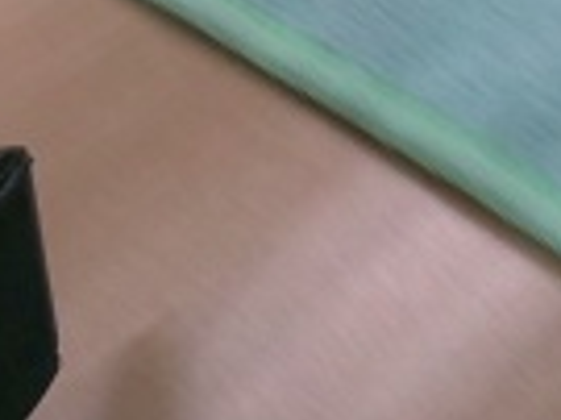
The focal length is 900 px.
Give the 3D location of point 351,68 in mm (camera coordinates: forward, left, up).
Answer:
(132, -11, 21)

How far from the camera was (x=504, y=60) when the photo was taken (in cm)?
12.9

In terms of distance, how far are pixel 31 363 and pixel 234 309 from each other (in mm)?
36

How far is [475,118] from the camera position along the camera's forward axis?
12.6 cm

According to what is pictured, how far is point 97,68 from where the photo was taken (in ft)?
0.449

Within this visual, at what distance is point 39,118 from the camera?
0.134 meters

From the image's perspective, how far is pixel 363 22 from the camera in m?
0.135

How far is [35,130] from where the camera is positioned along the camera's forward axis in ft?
0.438

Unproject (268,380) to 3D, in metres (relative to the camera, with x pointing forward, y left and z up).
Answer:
(0.115, 0.001, -0.021)

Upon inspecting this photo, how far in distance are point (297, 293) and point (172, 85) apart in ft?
0.122

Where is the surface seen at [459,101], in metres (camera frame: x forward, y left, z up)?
(0.127, -0.026, 0.016)

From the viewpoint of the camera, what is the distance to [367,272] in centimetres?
11.9

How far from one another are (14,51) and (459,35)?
6.6 centimetres

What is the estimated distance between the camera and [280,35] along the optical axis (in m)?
0.136

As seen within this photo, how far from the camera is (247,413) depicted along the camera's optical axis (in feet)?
0.372

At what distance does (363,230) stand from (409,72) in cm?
2.6

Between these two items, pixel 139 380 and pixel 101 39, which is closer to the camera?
pixel 139 380

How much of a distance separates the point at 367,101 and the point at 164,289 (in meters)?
0.038

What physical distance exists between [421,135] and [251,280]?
0.031m

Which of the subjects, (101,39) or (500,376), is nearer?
(500,376)
